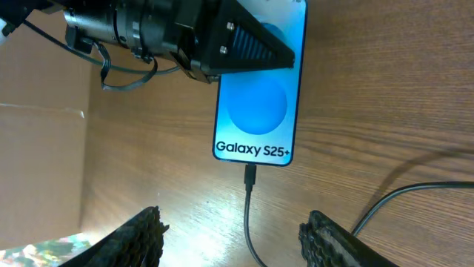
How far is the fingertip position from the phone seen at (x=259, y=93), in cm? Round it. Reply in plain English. Right now, the phone seen at (x=259, y=93) is 15 cm from the gripper tips.
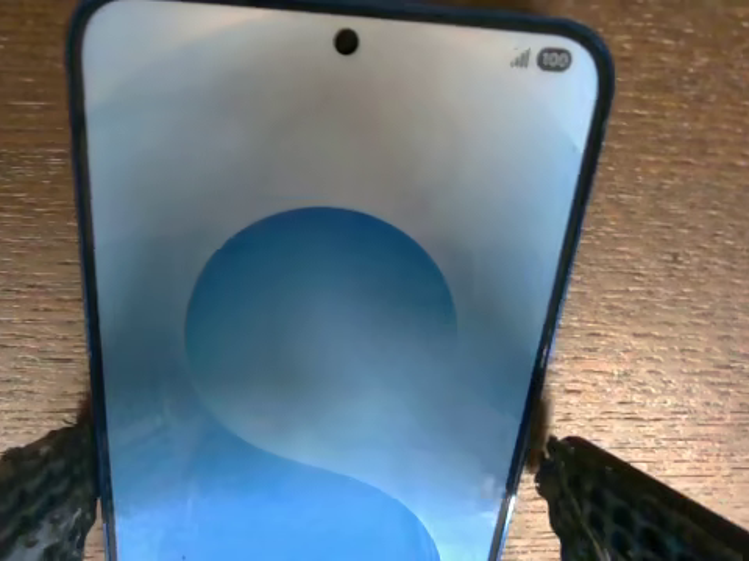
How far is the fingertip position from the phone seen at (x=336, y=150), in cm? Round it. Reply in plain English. Right now, the phone seen at (x=336, y=150) is 6 cm from the gripper tips.
